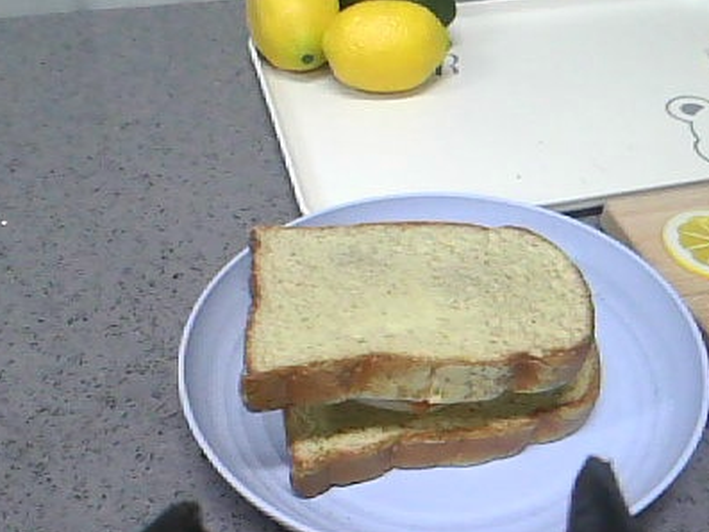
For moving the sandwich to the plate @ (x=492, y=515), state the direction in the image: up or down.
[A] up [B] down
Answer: [B]
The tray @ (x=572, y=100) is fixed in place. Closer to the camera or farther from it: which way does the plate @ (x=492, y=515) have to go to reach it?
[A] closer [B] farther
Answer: [B]
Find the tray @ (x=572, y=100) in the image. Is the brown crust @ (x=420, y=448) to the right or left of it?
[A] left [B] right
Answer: [A]
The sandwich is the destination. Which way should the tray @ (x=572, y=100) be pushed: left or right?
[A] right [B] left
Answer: [B]
